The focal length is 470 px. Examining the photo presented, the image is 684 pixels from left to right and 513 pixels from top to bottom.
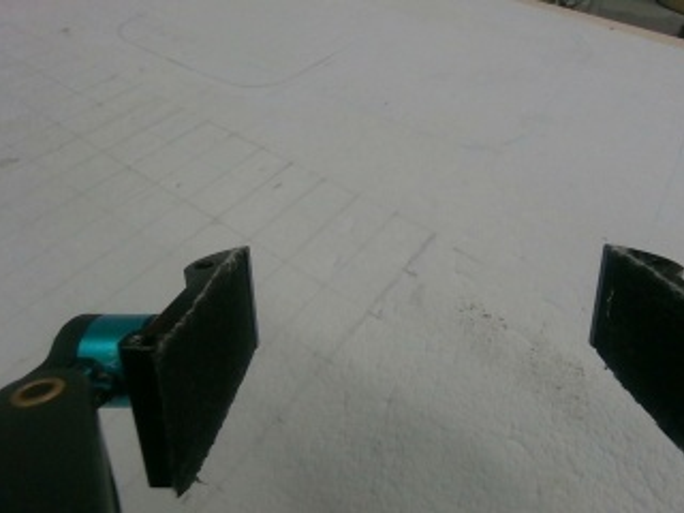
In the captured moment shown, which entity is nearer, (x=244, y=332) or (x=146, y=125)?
(x=244, y=332)

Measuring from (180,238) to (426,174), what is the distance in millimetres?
112

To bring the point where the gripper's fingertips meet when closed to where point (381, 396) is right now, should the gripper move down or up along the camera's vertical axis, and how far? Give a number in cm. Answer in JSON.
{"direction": "down", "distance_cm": 3.7}

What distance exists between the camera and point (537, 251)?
0.601ft

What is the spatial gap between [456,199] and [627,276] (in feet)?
0.404

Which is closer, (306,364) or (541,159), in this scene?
(306,364)

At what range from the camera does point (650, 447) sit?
0.429ft

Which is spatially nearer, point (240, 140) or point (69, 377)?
point (69, 377)

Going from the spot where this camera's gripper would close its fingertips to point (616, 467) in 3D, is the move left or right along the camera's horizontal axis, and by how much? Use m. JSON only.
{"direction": "right", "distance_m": 0.062}

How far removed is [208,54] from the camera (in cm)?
29.8

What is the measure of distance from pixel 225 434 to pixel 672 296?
120 mm

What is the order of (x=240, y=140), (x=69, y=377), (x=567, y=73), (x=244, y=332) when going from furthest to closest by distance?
1. (x=567, y=73)
2. (x=240, y=140)
3. (x=244, y=332)
4. (x=69, y=377)

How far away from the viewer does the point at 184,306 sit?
0.075m

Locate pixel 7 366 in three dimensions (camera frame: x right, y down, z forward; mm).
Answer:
(-107, 35, 156)

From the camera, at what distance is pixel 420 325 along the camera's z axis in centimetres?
16.1

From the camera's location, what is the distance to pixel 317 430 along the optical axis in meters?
0.139

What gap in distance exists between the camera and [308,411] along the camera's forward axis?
0.468ft

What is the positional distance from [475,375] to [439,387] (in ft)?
0.043

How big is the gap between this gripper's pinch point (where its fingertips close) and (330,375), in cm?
5.4

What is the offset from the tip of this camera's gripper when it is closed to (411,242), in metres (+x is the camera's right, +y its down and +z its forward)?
(0.011, -0.012, 0.077)

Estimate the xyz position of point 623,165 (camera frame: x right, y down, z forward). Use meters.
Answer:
(0.139, -0.045, 0.219)

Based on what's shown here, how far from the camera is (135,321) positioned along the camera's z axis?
8.0cm

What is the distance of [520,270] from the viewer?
0.177 metres

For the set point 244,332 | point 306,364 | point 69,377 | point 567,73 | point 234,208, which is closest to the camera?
point 69,377

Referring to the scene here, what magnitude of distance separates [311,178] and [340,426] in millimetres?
116

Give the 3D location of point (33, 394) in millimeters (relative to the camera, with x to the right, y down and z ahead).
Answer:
(-39, 18, 62)

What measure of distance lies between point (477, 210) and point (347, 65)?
143 mm
